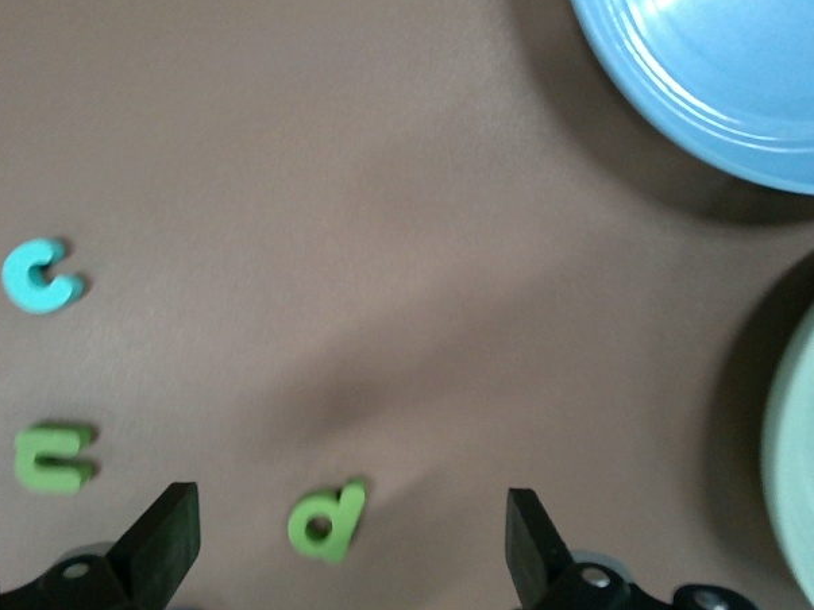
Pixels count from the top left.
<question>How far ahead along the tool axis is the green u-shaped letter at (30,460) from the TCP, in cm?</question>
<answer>I'd say 3 cm.</answer>
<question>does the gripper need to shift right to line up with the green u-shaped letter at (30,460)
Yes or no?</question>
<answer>No.</answer>
